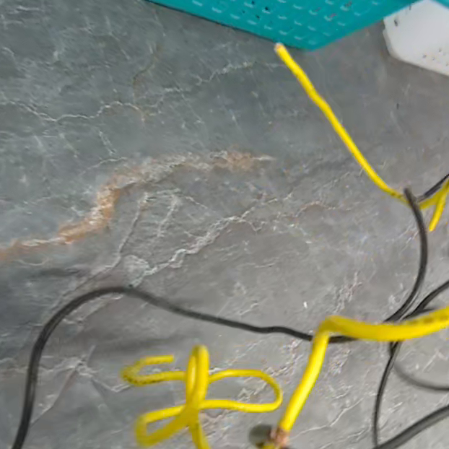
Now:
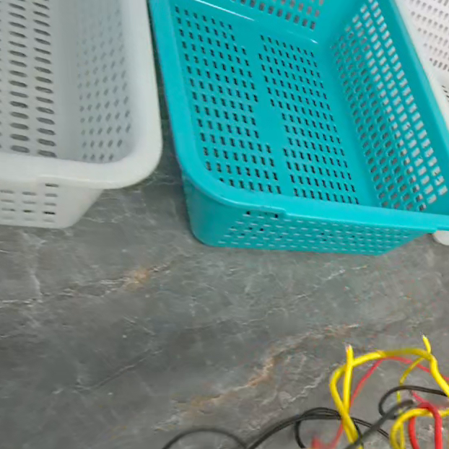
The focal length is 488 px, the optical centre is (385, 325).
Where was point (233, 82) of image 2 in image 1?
out of view
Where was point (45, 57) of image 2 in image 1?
out of view
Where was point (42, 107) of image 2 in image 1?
out of view
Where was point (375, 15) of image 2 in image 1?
out of view
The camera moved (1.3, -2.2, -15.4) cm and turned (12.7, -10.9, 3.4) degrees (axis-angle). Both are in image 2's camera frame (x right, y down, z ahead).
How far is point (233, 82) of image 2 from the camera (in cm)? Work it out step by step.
Same point in image 1: out of view, so can't triangulate
Estimated depth ~ 49.0 cm
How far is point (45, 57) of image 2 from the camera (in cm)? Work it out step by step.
Same point in image 1: out of view, so can't triangulate
Estimated depth ~ 38.4 cm
